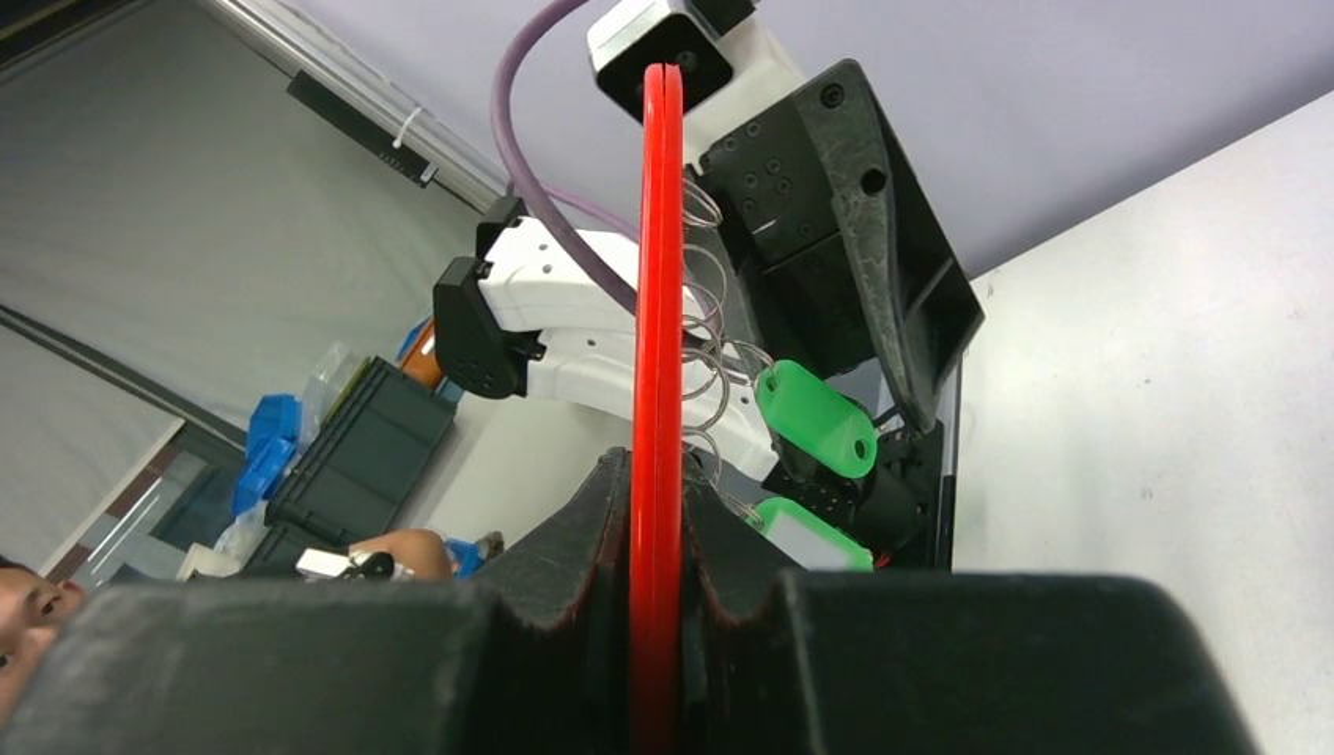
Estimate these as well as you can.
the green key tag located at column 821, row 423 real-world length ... 0.04 m
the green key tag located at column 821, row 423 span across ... 0.02 m
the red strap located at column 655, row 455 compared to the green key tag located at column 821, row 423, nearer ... The red strap
